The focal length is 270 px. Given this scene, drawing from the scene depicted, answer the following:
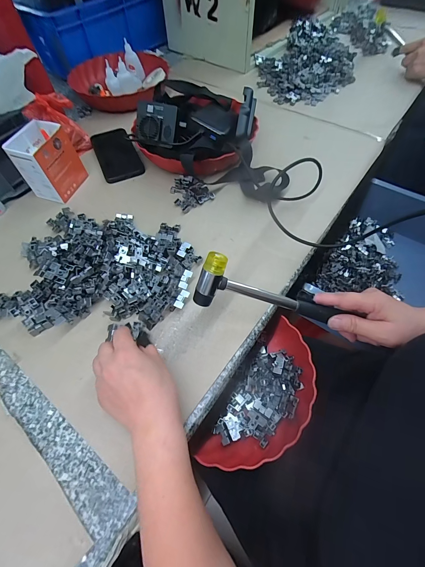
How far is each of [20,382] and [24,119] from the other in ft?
1.422

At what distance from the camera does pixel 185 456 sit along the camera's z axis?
0.808 feet

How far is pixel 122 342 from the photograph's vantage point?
0.947 feet

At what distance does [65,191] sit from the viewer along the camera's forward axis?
1.620 feet

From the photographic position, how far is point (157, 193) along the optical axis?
51.2 cm

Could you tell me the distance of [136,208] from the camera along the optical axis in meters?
0.491

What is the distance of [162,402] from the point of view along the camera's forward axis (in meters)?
0.263

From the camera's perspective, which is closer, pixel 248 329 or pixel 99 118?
pixel 248 329

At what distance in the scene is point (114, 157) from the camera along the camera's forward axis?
1.915ft

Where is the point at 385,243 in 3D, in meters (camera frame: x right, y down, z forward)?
(0.492, -0.113, 0.769)

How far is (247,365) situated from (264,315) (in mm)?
109

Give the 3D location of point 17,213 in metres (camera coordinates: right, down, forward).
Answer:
(-0.355, -0.128, 0.492)

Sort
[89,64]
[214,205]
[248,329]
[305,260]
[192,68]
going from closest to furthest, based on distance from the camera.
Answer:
[248,329] → [305,260] → [214,205] → [89,64] → [192,68]

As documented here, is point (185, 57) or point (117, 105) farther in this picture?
point (185, 57)

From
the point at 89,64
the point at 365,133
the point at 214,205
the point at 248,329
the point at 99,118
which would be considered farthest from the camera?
the point at 89,64

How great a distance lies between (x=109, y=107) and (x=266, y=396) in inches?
28.46

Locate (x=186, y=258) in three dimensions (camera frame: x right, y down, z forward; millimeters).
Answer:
(-40, -38, 409)

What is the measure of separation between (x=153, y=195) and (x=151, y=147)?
0.084m

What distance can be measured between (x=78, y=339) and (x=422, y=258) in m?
0.853

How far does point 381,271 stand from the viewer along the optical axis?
669 millimetres

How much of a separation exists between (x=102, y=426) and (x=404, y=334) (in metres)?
0.344

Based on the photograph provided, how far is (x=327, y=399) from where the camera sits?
0.367 meters

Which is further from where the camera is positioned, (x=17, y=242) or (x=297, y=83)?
(x=297, y=83)
